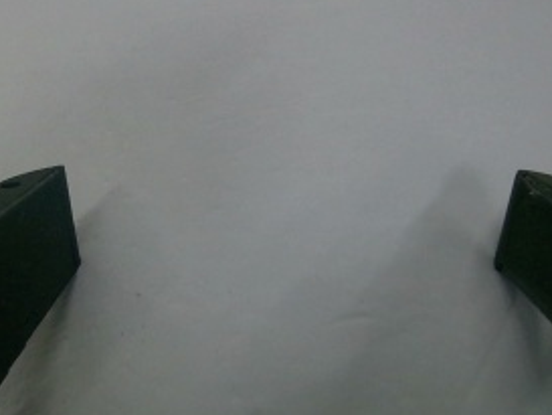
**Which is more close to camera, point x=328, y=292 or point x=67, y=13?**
point x=328, y=292

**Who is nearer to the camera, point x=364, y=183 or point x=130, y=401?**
point x=130, y=401

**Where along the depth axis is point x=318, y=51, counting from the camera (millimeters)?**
122

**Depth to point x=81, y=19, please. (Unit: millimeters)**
121

